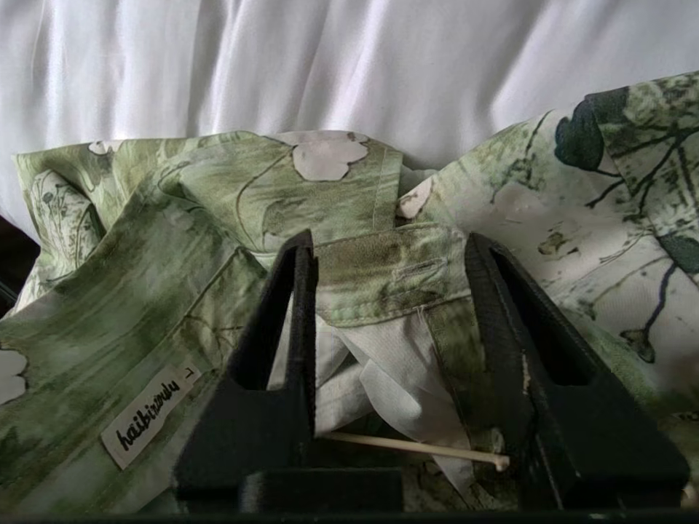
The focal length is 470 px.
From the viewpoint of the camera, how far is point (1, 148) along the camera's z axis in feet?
1.132

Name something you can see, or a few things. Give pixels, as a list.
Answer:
- shirt (180, 292)
- hanger wire (413, 447)

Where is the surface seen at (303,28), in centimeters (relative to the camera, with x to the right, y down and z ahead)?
(-1.8, -9.2, 18.7)

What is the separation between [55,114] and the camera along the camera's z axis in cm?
30.4

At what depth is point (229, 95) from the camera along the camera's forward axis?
0.716 feet

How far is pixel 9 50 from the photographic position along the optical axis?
0.946 ft

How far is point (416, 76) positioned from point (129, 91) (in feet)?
0.548

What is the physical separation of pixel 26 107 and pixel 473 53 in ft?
0.974

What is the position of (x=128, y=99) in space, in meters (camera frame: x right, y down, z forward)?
(-0.122, -0.089, 0.261)

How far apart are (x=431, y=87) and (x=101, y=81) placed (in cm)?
20.2

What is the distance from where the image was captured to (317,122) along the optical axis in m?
0.209

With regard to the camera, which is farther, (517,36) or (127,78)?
(127,78)

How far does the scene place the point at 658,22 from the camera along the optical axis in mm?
138

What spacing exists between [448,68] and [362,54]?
34mm

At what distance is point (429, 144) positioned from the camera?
0.611 ft

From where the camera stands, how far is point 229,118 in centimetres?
22.4
